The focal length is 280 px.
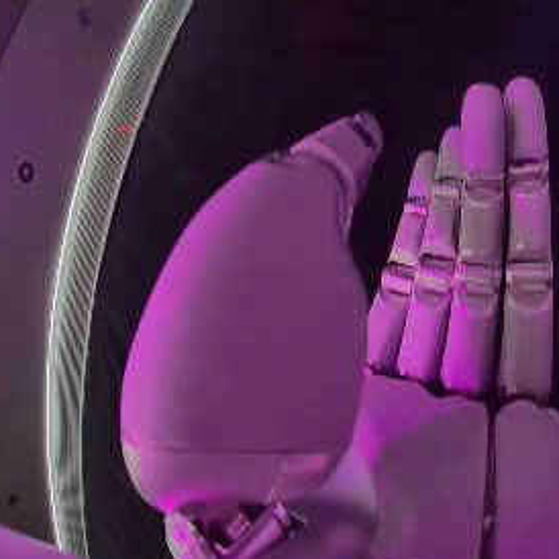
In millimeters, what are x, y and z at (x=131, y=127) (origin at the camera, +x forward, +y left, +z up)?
(1247, 786, 572)

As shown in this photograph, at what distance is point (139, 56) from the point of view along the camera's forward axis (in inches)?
47.23

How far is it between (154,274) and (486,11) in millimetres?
1307

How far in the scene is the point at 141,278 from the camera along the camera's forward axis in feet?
3.439

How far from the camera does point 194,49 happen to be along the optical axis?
1.127 meters

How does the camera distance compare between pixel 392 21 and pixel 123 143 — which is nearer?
pixel 392 21

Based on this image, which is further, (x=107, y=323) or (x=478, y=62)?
(x=107, y=323)

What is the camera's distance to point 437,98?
1.773ft

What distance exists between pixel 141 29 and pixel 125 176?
0.650 meters

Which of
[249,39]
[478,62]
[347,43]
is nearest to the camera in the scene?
[478,62]

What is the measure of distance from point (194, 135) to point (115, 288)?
64.0 cm

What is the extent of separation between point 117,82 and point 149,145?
1.242 ft

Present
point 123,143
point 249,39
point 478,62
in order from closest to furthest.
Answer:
point 478,62
point 249,39
point 123,143

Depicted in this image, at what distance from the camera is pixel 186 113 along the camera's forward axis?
3.467 feet

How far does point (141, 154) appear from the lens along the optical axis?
1200 mm

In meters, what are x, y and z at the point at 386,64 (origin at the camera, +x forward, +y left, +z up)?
(0.626, -0.284, 0.477)

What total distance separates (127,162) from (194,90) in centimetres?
48.6

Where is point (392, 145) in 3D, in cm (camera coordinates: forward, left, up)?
(59.6, -27.1, 25.8)

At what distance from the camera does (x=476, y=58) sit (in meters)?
0.483

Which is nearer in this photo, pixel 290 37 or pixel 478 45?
pixel 478 45

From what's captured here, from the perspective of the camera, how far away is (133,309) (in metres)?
1.054

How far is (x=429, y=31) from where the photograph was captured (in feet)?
1.843

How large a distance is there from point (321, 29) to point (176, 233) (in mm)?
757
